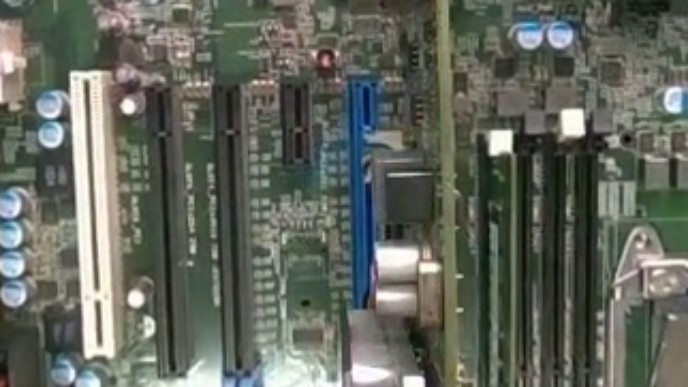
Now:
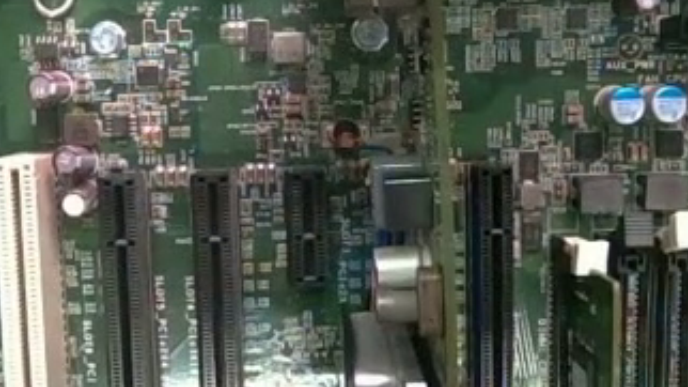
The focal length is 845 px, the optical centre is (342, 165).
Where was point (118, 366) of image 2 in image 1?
[160, 227]
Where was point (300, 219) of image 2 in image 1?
[292, 117]
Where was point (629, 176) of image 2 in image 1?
[534, 90]
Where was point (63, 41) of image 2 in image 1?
out of view
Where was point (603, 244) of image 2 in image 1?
[509, 132]
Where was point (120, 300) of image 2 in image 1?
[162, 177]
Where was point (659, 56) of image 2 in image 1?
[556, 1]
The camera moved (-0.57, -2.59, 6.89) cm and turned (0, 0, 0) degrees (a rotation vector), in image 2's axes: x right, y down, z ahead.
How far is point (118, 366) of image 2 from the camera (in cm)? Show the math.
In image 1: (160, 227)
Lens distortion: small
With the camera's turn undone = (160, 227) rotated by (0, 0, 0) degrees = (160, 227)
Parallax in y = 227 - 366 = -139 px
Pixels from centre = 227 - 165 = 62 px
Depth = (focal length * move down - pixels from centre * move ahead) / parallax = (845 * (-2.59) - 62 * 6.89) / (-139) = (-2188.55 - 427.18) / (-139) = -2615.73 / (-139) = 18.8 cm
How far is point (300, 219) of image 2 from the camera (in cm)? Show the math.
In image 1: (292, 117)
Lens distortion: small
With the camera's turn undone = (292, 117) rotated by (0, 0, 0) degrees = (292, 117)
Parallax in y = 117 - 219 = -102 px
Pixels from centre = 117 - 165 = -48 px
Depth = (focal length * move down - pixels from centre * move ahead) / parallax = (845 * (-2.59) - (-48) * 6.89) / (-102) = (-2188.55 - (-330.72)) / (-102) = -1857.83 / (-102) = 18.2 cm
